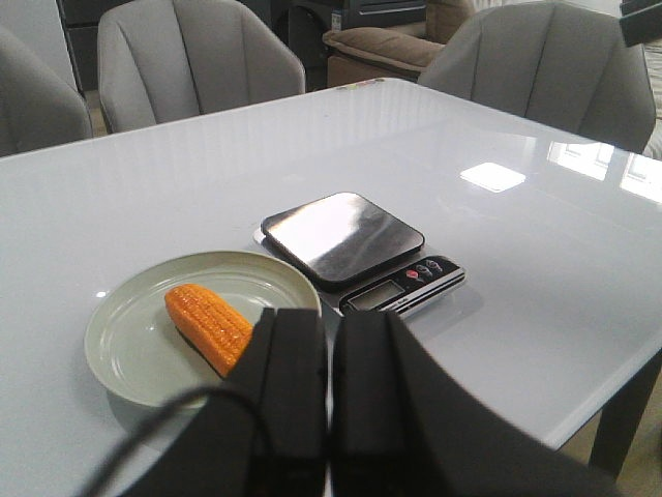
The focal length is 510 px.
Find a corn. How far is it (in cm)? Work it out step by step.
Location: (208, 321)
Edges: (189, 340), (227, 302)
Apparent size = √((227 - 189)² + (340 - 302)²) = 54 px
Actual size ≈ 4.3 cm
Distance = focal length · actual size / apparent size = 510 · 4.3 / 54 = 40.6 cm
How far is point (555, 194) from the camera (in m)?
0.710
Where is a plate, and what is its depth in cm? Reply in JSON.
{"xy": [139, 356], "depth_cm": 42.5}
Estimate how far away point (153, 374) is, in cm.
41.1
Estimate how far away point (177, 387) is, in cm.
40.0
